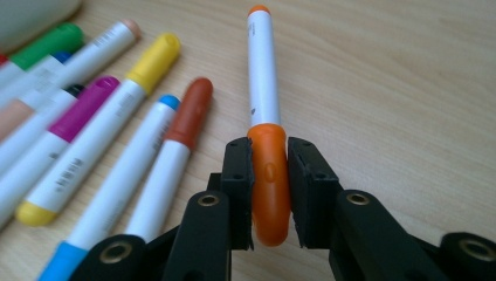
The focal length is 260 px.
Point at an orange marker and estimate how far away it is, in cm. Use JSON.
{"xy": [264, 94], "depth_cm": 11.8}
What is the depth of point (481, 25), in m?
0.19
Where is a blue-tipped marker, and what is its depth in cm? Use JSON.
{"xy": [126, 192], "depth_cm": 12.6}
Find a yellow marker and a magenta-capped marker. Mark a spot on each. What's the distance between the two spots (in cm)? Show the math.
Yellow marker: at (94, 129), depth ≈ 13.8 cm
Magenta-capped marker: at (53, 141), depth ≈ 13.5 cm
Offset in the image plane ≈ 2.1 cm
Depth offset = 13.8 − 13.5 = 0.3 cm
Distance = √(offset in the image plane² + depth offset²) = √(2.1² + 0.3²) = 2.1 cm
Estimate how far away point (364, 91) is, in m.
0.16
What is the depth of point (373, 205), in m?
0.07
